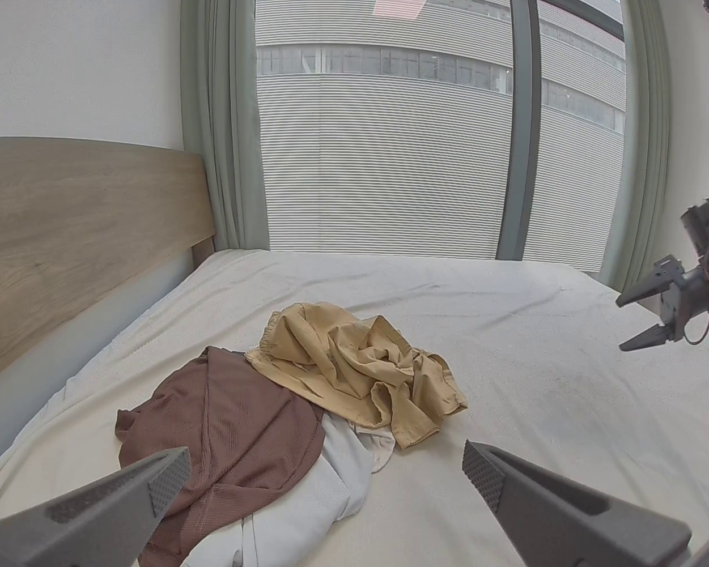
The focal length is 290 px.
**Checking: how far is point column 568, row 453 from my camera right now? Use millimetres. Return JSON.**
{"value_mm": 369}

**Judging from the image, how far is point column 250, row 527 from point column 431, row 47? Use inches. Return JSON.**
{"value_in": 74.3}

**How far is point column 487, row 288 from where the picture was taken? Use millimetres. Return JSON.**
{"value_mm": 1051}

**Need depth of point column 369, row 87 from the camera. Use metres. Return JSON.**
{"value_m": 1.339}

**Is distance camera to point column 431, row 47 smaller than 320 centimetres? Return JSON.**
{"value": true}

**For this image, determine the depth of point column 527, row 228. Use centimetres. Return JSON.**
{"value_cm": 153.9}

